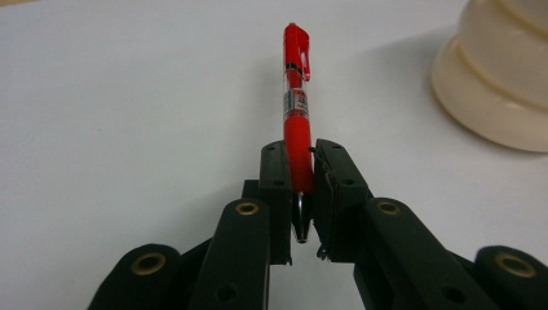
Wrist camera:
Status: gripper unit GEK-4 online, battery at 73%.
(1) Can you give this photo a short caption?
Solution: Red pen between gripper jaws
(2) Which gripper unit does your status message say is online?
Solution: The status message says gripper unit GEK-4 is online.
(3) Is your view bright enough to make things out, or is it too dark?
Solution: It's bright enough to make things out clearly, with soft shadows on the pale surface.
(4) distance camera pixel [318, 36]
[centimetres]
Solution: 24.0 cm.
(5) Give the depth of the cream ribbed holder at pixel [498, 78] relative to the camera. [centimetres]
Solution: 14.7 cm.
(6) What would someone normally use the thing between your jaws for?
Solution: It's normally used for writing or drawing on paper.
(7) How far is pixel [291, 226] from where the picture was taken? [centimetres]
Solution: 8.9 cm.
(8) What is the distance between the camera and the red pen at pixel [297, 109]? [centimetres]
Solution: 12.8 cm.
